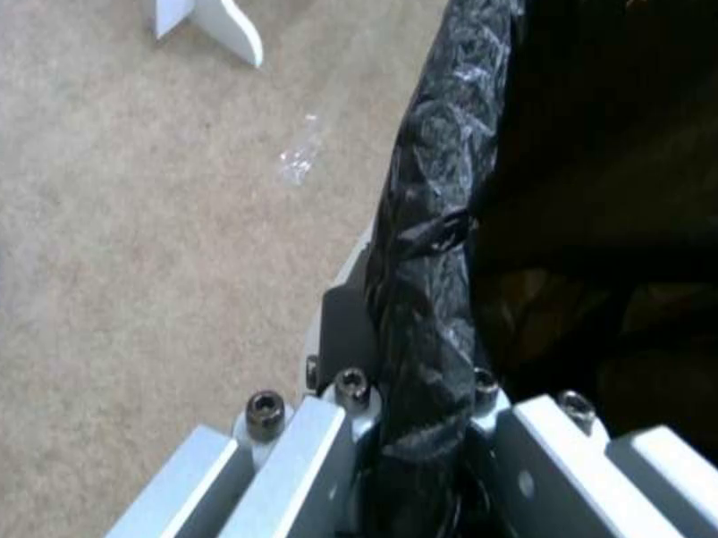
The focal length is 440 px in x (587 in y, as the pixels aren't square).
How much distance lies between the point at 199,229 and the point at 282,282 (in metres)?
0.128

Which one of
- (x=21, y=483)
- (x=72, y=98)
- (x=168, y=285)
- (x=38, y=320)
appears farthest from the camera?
(x=72, y=98)

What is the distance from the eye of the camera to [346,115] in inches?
32.35

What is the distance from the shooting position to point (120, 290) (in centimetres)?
52.5

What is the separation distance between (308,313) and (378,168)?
0.914ft

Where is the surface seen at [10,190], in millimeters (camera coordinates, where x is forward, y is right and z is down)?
(531, -436, -73)

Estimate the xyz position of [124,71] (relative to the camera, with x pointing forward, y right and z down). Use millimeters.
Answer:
(685, -373, -237)

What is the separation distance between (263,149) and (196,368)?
310 millimetres

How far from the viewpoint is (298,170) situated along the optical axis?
2.351 feet

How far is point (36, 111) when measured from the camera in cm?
59.5

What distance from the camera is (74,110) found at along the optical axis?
2.025 ft

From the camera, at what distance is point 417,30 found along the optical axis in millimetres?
1052

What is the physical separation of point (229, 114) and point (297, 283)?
26.5 cm

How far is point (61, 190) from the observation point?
1.821 feet

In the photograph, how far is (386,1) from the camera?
106.8 centimetres

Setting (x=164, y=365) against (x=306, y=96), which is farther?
(x=306, y=96)

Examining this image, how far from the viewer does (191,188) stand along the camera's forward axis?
62.8 centimetres

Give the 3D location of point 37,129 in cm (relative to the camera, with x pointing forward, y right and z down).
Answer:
(58.2, -44.0, -14.4)

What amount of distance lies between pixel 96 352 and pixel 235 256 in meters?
0.193

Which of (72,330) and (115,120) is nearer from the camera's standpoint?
(72,330)

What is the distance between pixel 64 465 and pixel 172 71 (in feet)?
1.619

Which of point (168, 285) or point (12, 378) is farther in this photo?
point (168, 285)

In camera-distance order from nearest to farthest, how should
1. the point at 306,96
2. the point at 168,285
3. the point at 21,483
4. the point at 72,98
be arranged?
1. the point at 21,483
2. the point at 168,285
3. the point at 72,98
4. the point at 306,96
